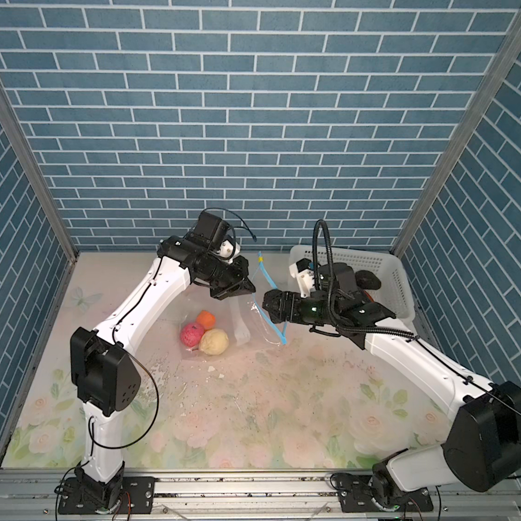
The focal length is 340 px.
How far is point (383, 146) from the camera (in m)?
0.961
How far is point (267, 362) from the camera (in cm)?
96.7
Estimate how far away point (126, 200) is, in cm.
109.7
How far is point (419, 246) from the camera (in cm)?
115.2
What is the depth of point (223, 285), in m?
0.729
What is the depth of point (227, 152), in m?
0.969
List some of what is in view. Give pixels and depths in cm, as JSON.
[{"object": "orange toy fruit", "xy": [208, 321], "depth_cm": 98.5}, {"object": "dark toy avocado", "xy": [365, 279], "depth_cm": 109.2}, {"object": "cream toy bun", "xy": [213, 342], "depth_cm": 94.1}, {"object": "pink toy fruit", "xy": [191, 335], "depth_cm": 94.6}, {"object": "clear zip top bag", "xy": [211, 327], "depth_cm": 96.1}, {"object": "white plastic basket", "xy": [396, 297], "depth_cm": 103.5}]
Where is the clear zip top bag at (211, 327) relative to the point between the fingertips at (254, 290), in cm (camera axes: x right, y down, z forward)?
-10.7, 10.9, 14.7
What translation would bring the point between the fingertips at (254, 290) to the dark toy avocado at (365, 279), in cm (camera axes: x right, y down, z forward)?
38.1, -2.8, 27.8
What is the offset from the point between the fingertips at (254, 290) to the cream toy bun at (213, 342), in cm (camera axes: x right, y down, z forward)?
-10.3, 14.6, 12.7
